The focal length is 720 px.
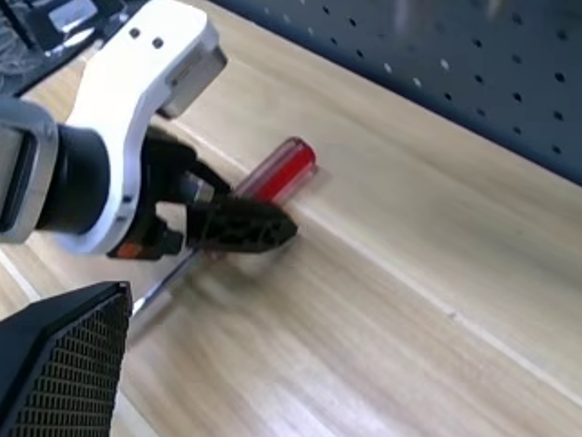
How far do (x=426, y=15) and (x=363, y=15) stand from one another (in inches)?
2.26

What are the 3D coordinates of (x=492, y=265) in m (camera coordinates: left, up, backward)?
(-0.098, -0.023, -0.348)

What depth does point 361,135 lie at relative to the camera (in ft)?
1.410

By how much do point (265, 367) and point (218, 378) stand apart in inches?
0.94

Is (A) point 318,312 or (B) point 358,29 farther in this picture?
(B) point 358,29

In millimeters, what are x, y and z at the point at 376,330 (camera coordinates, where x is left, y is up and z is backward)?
(-41, -54, -342)

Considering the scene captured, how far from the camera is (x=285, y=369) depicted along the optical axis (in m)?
0.341

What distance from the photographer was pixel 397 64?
1.394 ft

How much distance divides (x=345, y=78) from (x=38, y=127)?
9.13 inches

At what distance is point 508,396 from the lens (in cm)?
30.6

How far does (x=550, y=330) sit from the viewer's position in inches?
12.59

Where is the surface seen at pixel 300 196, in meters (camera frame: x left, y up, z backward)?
(-0.005, 0.012, -0.411)

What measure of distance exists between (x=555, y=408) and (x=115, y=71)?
9.43 inches

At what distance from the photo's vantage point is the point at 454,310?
0.338 m

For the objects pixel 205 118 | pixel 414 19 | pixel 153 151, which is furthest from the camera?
pixel 205 118

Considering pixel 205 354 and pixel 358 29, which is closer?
pixel 205 354

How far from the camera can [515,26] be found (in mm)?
322

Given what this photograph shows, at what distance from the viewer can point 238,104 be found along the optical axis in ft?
1.568

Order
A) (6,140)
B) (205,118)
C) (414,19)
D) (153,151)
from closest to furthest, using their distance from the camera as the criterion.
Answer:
(6,140), (153,151), (414,19), (205,118)

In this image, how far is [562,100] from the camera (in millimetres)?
331

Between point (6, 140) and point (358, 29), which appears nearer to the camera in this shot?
point (6, 140)

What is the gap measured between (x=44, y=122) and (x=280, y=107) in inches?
7.91

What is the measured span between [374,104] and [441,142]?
5.6cm
